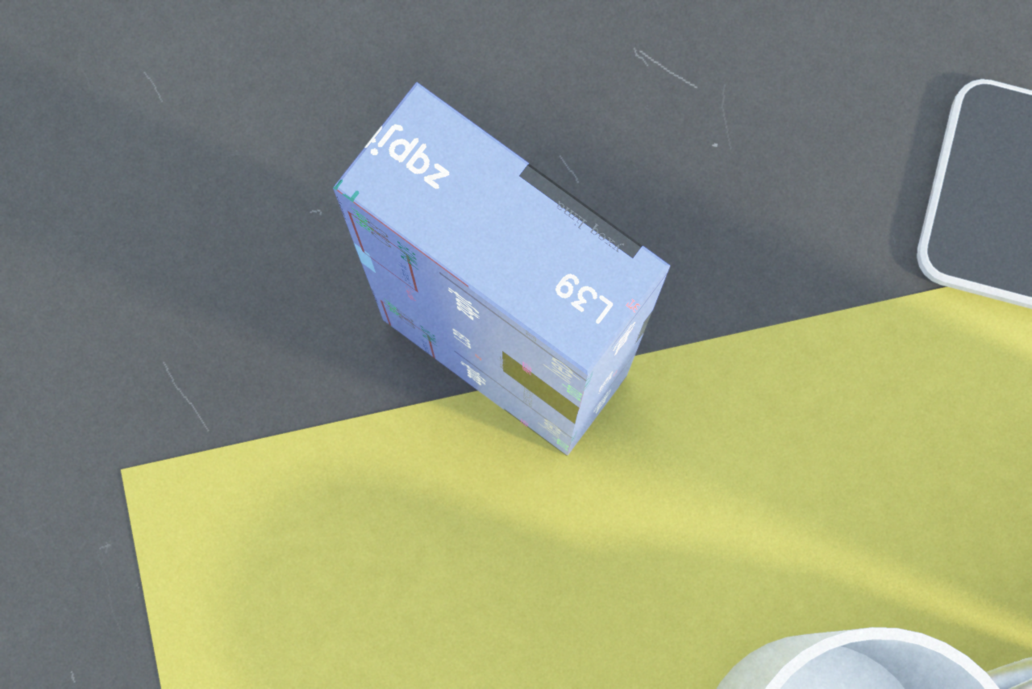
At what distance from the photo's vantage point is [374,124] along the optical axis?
63.0 cm

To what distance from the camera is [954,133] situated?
62.0 cm

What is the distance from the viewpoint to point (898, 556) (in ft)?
1.975

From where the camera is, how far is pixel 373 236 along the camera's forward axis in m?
0.469

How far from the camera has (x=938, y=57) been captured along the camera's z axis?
634 millimetres

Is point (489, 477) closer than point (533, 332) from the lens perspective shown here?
No

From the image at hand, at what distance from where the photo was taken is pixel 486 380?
0.572 m

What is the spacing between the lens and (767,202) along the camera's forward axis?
0.625 meters

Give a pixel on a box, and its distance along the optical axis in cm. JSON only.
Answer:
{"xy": [497, 268], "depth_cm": 44.0}

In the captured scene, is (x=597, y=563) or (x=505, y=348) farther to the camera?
(x=597, y=563)

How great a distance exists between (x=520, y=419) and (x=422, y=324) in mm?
62

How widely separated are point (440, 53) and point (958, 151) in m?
0.185

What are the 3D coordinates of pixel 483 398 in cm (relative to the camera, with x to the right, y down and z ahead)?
(-1.1, 1.9, 61.1)

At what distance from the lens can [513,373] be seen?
51.7 cm

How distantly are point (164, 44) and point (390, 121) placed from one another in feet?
0.710

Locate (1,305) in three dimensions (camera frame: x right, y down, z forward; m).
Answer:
(-0.179, -0.014, 0.618)

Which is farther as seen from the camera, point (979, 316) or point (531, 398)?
point (979, 316)

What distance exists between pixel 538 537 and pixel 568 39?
17.8cm
